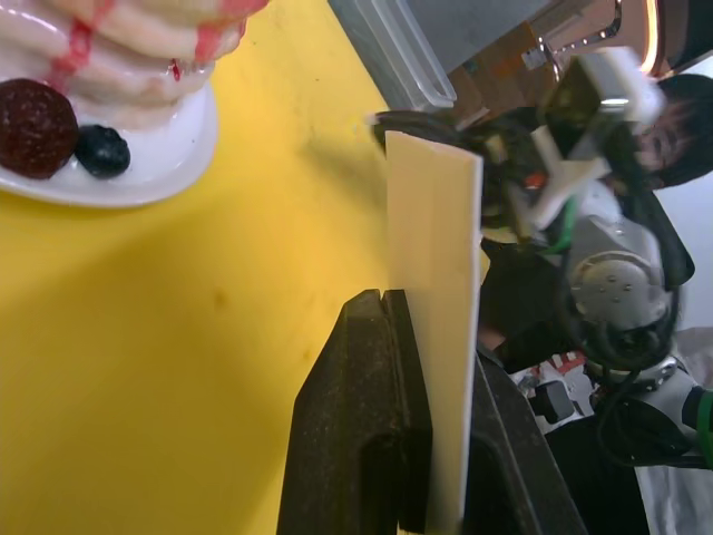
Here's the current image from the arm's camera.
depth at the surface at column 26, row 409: 3.6 inches
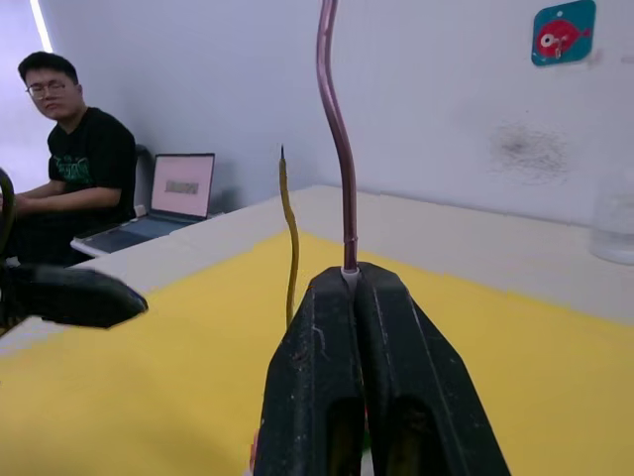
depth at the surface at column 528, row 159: 25.1 inches
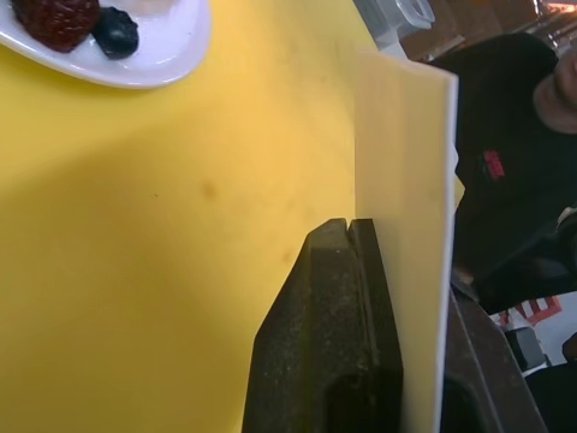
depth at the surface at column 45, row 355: 4.1 inches
